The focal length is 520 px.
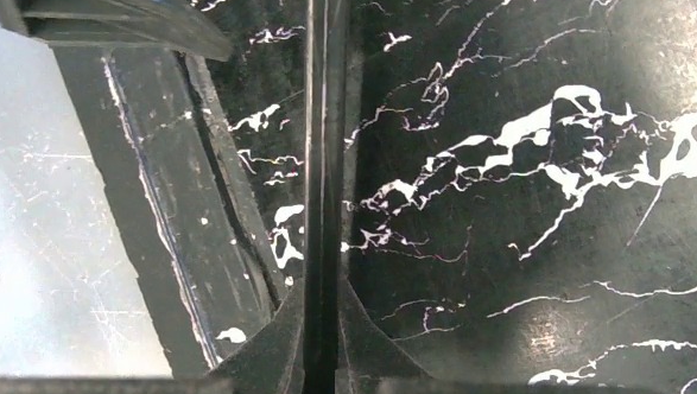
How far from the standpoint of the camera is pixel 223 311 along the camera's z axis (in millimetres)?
390

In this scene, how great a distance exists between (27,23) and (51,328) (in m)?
0.426

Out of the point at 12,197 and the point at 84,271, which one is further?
the point at 12,197

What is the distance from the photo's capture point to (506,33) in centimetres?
25.9

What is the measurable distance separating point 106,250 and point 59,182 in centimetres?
7.9

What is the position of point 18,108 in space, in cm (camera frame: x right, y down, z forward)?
(-30.5, -8.2, 46.5)

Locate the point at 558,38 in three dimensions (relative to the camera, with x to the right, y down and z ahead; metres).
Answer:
(0.099, -0.074, 0.249)

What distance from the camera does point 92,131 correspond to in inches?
16.51

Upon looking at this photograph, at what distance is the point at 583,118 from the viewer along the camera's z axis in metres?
0.249

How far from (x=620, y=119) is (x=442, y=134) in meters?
0.085

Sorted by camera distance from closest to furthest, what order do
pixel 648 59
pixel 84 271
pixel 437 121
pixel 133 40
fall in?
pixel 133 40, pixel 648 59, pixel 437 121, pixel 84 271

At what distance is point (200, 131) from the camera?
0.370m

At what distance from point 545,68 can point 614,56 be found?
0.029 m

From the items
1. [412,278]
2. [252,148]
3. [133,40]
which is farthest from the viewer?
[252,148]

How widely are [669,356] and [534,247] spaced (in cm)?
8.0

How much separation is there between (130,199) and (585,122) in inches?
13.22

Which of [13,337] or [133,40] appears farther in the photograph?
[13,337]

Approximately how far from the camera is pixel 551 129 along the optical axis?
0.257 meters

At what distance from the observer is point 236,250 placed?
0.374 m

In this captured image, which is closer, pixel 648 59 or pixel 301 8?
pixel 648 59

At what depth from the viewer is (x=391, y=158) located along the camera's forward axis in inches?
11.79

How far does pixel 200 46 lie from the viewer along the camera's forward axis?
0.214 metres

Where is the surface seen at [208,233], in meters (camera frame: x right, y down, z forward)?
(-0.106, 0.028, 0.384)
